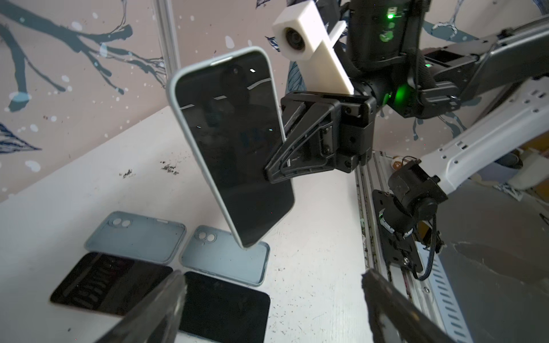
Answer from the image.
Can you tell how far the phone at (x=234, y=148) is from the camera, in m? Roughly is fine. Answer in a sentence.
Relative to the camera, the phone at (x=234, y=148) sits at a depth of 0.14 metres.
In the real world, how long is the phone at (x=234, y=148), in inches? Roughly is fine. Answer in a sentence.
In the real world, the longest dimension of the phone at (x=234, y=148) is about 6 inches.
